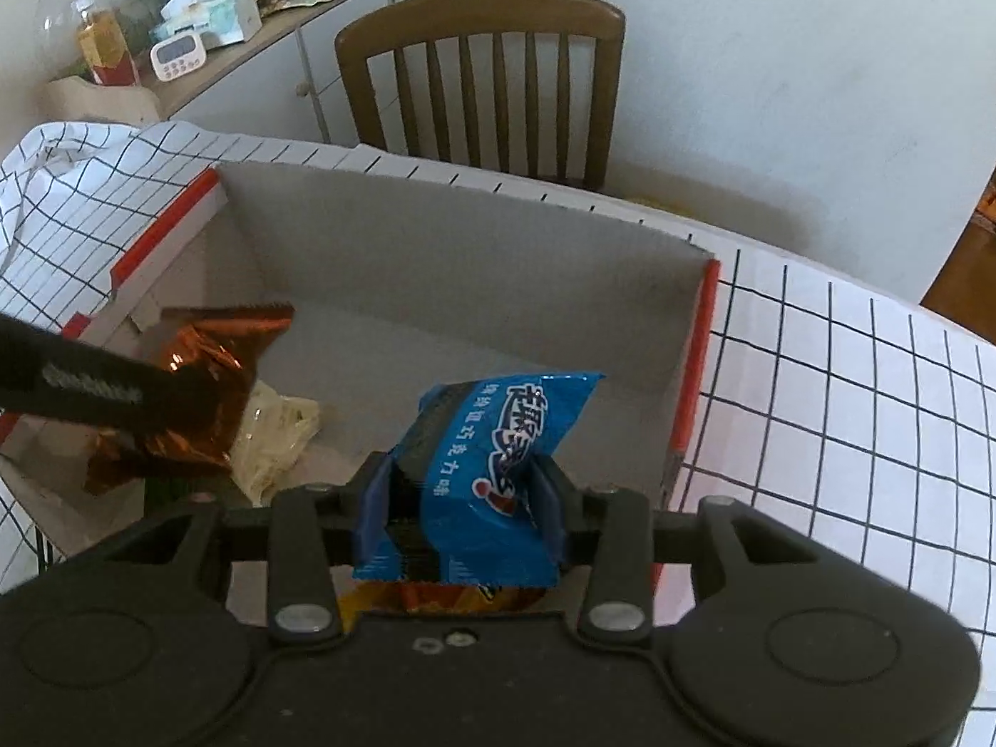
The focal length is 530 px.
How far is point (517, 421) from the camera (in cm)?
13.3
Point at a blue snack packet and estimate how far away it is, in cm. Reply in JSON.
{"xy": [459, 523], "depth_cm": 11.8}
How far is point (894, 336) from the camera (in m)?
0.288
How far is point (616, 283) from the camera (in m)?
0.234
